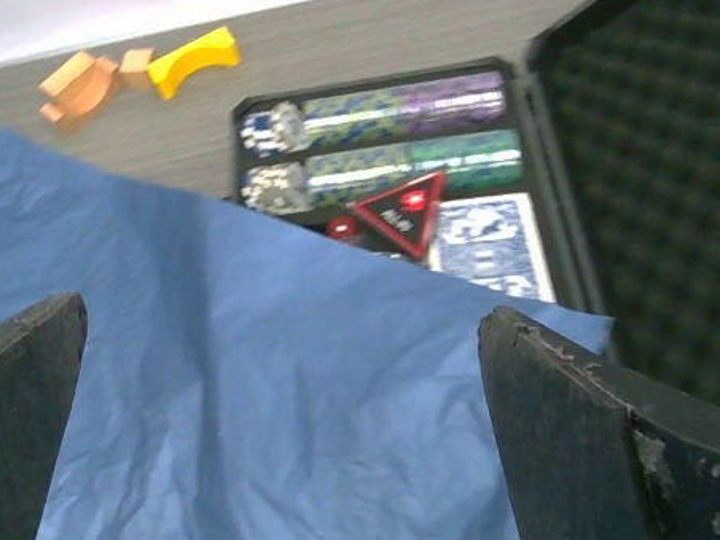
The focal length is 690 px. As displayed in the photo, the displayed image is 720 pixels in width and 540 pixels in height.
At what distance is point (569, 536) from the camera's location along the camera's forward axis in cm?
10.9

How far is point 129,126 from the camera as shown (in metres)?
0.58

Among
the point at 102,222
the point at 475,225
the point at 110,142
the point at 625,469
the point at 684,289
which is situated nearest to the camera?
the point at 625,469

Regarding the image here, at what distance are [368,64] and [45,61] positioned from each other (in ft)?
1.05

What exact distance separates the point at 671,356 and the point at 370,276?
6.45 inches

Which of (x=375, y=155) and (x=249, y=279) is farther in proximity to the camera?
(x=375, y=155)

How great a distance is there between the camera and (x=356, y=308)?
37.2 cm

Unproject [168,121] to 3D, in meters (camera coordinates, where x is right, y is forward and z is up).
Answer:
(-0.168, 0.583, 0.129)

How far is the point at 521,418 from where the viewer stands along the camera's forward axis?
12.9 centimetres

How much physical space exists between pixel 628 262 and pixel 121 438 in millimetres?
332

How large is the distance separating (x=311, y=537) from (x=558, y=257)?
0.21 meters

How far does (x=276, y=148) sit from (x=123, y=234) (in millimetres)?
145

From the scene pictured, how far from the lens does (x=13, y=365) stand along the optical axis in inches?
4.34

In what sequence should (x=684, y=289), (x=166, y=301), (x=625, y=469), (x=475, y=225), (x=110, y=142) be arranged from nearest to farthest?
(x=625, y=469)
(x=684, y=289)
(x=475, y=225)
(x=166, y=301)
(x=110, y=142)

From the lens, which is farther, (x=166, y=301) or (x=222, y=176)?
(x=222, y=176)

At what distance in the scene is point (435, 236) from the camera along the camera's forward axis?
42.8cm

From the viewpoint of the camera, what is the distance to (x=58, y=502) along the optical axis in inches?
17.19

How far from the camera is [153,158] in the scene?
1.854ft

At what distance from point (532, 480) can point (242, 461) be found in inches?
10.90

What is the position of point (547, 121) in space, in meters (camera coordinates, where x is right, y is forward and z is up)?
(0.122, 0.466, 0.098)

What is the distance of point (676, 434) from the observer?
3.28 inches

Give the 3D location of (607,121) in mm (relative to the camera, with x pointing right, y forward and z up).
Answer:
(156, 450, 95)
